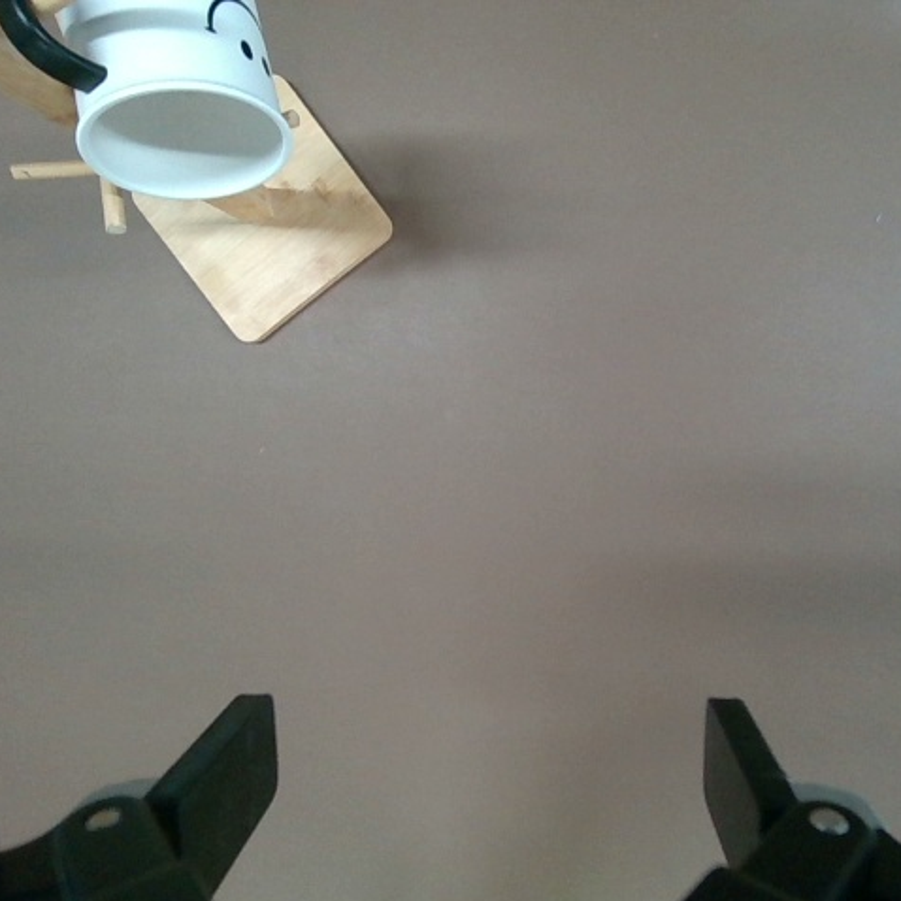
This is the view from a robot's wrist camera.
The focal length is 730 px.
### What's the left/right, up/down, in/out move that gets the jaws onto the black handle? (in cm)
18.6 centimetres left / 21.5 centimetres up / 13.6 centimetres forward.

### how far do the fingers have to go forward to get to the cup
(in cm)
18.0 centimetres.

### If you want to line up with the cup, is it a left or a right move?
Left.

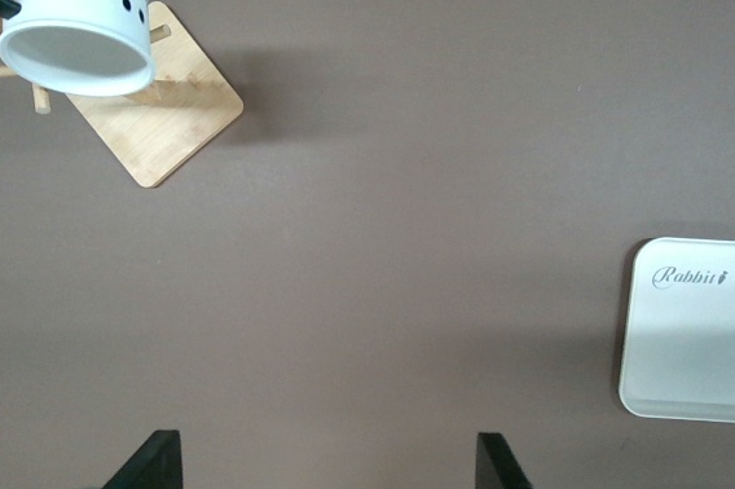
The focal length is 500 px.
### What's the left/right, up/down, in/out move that gets the jaws onto the white cup? (in cm)
16.0 centimetres left / 20.5 centimetres up / 14.9 centimetres forward.

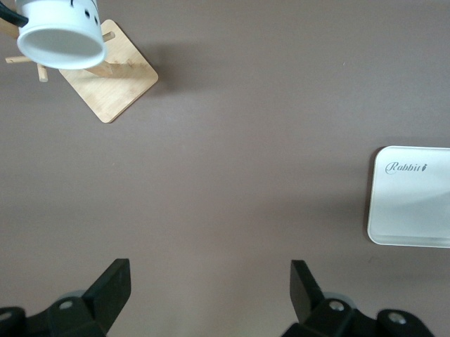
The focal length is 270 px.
### What's the left/right, up/down, in/out move that gets the jaws onto the black handle? (in cm)
20.3 centimetres left / 20.5 centimetres up / 13.5 centimetres forward.

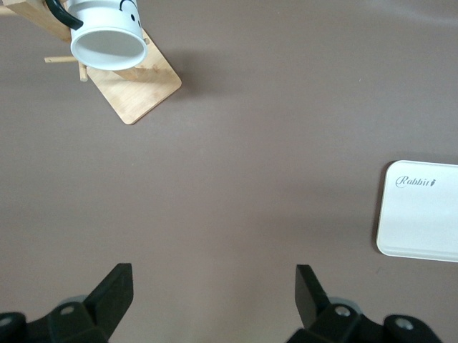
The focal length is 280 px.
### What's the left/right, up/down, in/out move that gets the jaws onto the white cup? (in cm)
13.8 centimetres left / 21.4 centimetres up / 18.4 centimetres forward.

